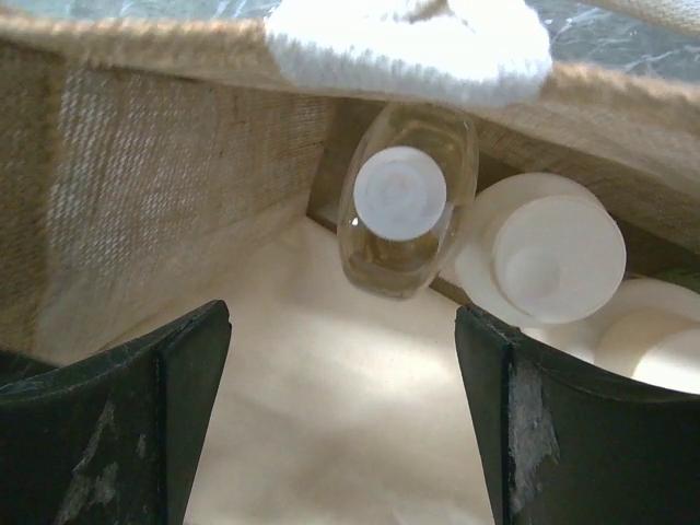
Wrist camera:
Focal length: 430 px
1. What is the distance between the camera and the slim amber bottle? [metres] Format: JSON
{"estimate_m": 0.137}
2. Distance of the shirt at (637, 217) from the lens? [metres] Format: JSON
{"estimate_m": null}
